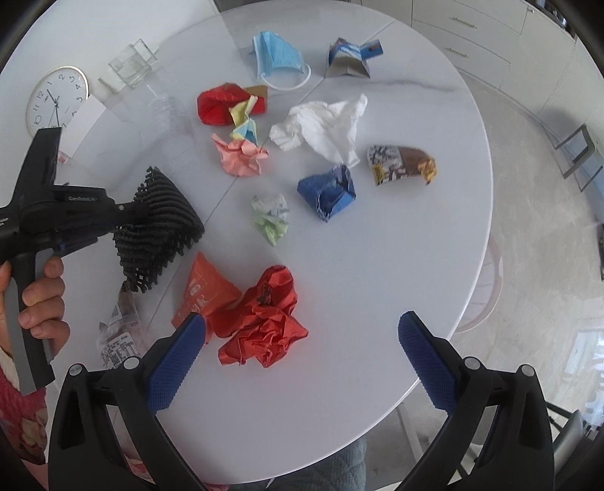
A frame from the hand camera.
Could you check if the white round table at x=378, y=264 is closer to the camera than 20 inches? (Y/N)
Y.
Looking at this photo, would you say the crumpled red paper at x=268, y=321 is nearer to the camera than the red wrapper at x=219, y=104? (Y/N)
Y.
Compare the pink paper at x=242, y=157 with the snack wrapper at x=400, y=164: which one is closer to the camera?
snack wrapper
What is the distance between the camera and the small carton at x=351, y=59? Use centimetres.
20.4
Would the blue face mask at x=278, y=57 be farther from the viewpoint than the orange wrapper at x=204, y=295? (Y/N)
Y.
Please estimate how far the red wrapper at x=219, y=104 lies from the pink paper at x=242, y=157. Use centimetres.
9.1
